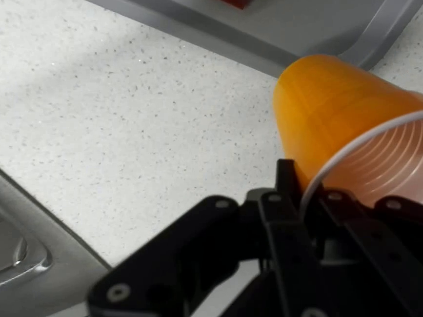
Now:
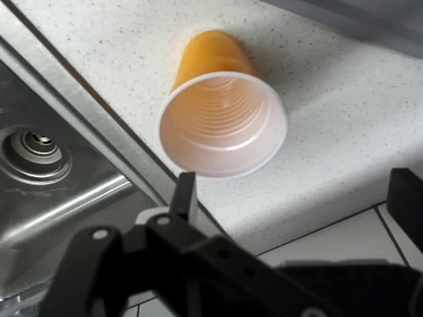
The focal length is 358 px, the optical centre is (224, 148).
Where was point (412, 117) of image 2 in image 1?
hidden
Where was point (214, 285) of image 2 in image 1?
on the gripper
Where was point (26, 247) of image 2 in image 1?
out of view
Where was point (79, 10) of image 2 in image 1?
out of view
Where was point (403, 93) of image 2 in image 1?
hidden
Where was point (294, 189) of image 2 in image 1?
hidden
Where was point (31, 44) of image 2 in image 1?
out of view
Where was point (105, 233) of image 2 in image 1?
on the gripper
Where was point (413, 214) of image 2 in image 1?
on the gripper
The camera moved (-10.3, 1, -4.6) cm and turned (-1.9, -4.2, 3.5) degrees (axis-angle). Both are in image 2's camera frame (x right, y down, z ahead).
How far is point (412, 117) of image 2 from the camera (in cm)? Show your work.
In image 1: hidden, so can't triangulate
Depth by eye: about 40.4 cm
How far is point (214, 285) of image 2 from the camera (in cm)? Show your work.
In image 1: it moves with the camera, so can't triangulate
Depth by eye: about 8.8 cm
